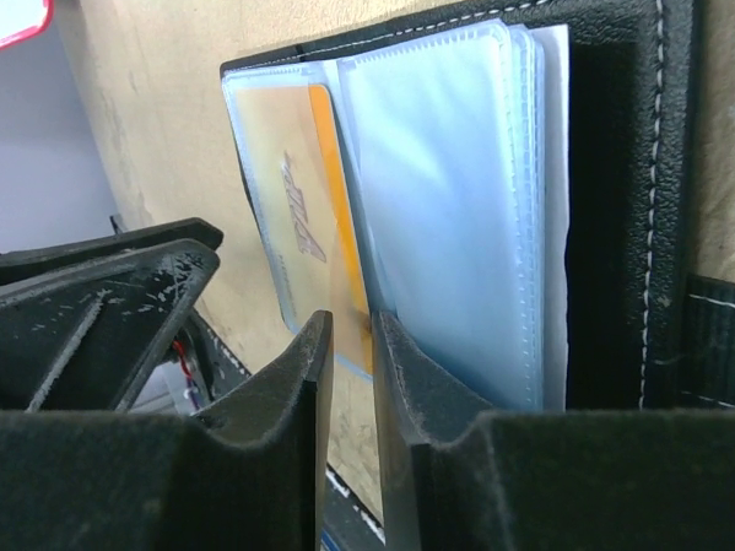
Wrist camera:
lateral move to align with the gold-tan VIP card:
Left 1.9 centimetres
the card holder at x=625, y=4 offset from gripper (L/R):
Right 3.6 centimetres
jaw tips to the gold-tan VIP card forward along the tool axis:
4.0 centimetres
